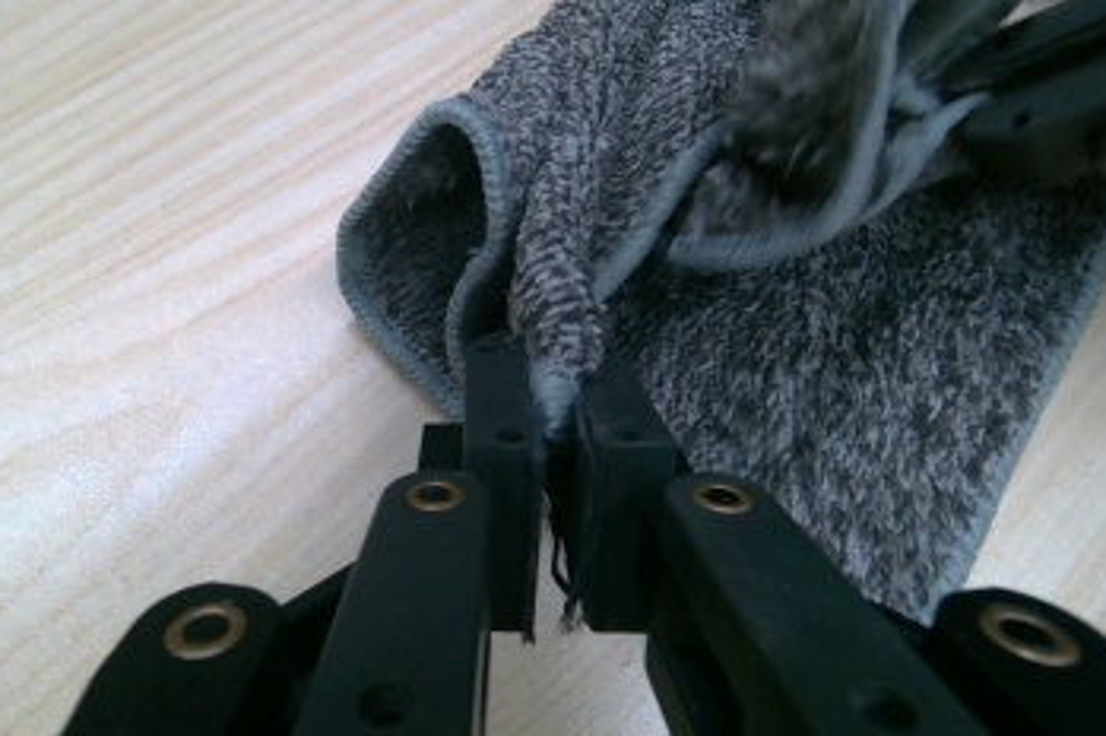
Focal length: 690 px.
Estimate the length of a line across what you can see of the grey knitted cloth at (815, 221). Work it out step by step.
Actual span ≈ 13.0 cm
Opposite edges: (486, 76), (1075, 335)
Span in the image = √((1075 - 486)² + (335 - 76)²) = 643 px
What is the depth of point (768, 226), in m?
0.118
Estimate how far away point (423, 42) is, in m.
0.173
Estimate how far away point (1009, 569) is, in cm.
12.1
